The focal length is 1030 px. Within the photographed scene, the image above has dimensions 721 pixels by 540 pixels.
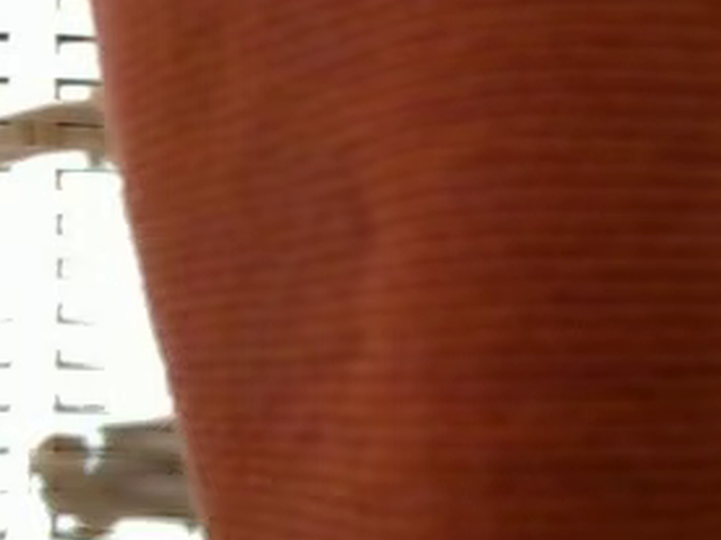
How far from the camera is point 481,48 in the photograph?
4.1 centimetres

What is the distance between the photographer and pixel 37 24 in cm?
12.3

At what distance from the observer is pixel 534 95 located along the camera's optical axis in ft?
0.134

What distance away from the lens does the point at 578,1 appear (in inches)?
1.60

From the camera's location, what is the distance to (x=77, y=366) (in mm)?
127

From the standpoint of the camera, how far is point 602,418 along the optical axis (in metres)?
0.040

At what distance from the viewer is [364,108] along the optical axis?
4.4 cm

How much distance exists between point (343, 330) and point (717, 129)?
0.018 m

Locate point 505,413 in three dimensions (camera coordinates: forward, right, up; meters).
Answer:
(0.041, 0.006, -0.006)

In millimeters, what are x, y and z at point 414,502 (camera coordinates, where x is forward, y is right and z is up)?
(43, 2, -10)

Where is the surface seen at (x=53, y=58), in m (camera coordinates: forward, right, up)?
(0.124, -0.036, 0.025)

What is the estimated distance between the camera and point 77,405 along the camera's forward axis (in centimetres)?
12.8

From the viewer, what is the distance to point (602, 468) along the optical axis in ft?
0.131
